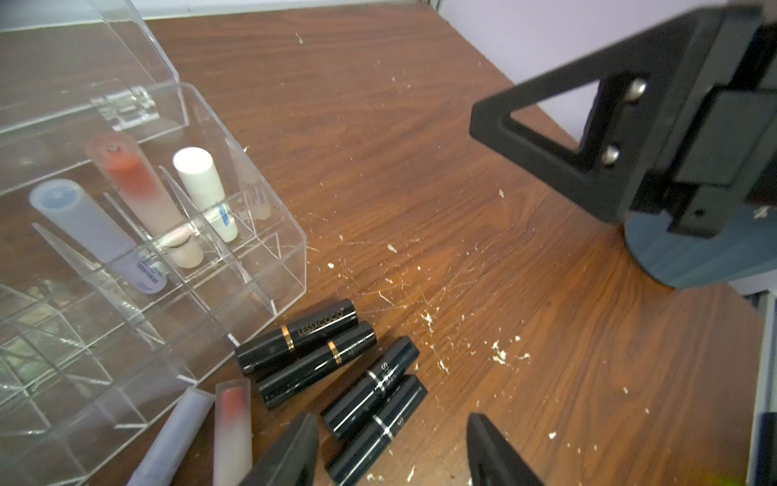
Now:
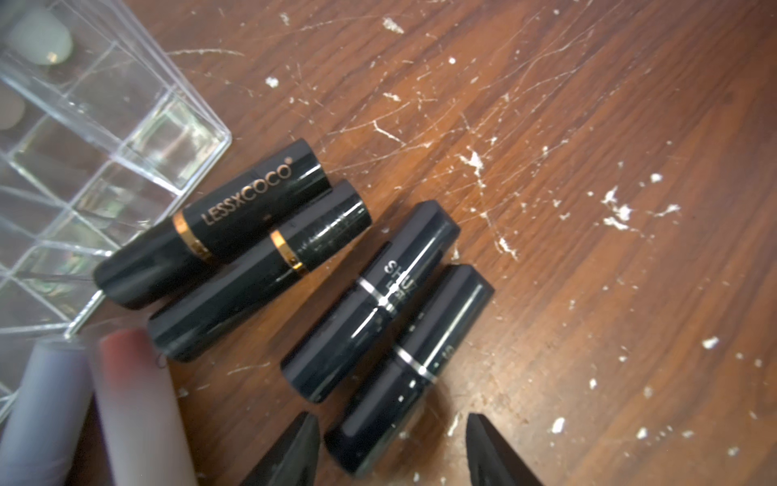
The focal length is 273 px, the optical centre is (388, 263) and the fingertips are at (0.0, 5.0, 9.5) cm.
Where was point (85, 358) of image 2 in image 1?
[213, 400]
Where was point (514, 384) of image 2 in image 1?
[446, 450]
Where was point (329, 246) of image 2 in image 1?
[355, 353]
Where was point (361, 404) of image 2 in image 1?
[351, 447]
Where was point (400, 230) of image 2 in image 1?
[389, 349]
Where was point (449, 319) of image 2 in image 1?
[403, 403]
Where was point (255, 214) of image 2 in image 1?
[321, 332]
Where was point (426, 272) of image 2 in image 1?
[401, 373]
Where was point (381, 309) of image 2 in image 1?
[378, 389]
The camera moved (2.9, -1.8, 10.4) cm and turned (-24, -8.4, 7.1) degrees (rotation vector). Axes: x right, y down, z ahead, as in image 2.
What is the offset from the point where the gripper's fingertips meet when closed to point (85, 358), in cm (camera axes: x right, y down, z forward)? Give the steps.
Match in image 1: (213, 400)
Lens distortion: small
Corrected for the turn = (213, 400) rotated by (24, 8.4, -7.1) degrees = (289, 285)
Shift in x = 289 - 85 = 204 px
Pixels from centre = 289 - 388 = -99 px
Depth = (focal length * move right - pixels from centre * move ahead) / shift = (273 * 2.9 - (-99) * 10.4) / 204 = (791.7 - (-1029.6)) / 204 = 1821.3 / 204 = 8.9 cm
Right of the camera ~ -10.0 cm
Down from the camera ~ 2.9 cm
From the fingertips = (right, down, depth) - fingertips = (-10.0, 2.9, 8.9) - (0.0, 5.0, 9.5) = (-10.0, -2.1, -0.6) cm
Would closing now pinch that exact spot? no
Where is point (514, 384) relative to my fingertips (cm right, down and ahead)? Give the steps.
Match in image 1: (446, 450)
Lens distortion: small, but non-square pixels can throw off triangulation
Depth ~ 11.4 cm
Right of the camera ~ 5.3 cm
Down from the camera ~ 4.7 cm
From the fingertips = (right, down, depth) - fingertips = (5.3, 4.7, 11.4) - (0.0, 5.0, 9.5) = (5.3, -0.3, 1.9) cm
Would closing now pinch that exact spot? no
